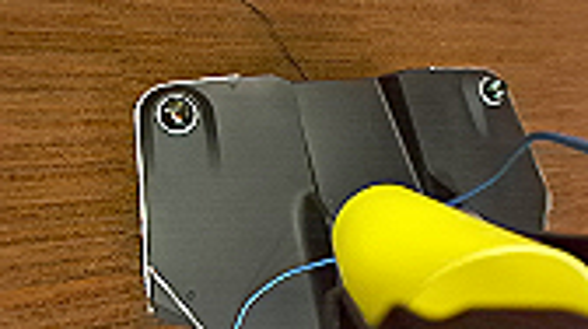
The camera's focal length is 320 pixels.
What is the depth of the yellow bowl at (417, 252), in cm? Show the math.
Real size ≈ 8.9 cm
Edges: (338, 257), (547, 246)
Size in pixels = √((547 − 338)² + (257 − 246)²) = 209 px
Depth = focal length × real size ÷ size in pixels = 320 × 8.9 ÷ 209 = 13.6 cm
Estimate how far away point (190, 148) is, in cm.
42.3
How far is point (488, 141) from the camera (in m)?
0.552
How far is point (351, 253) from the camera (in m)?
0.164
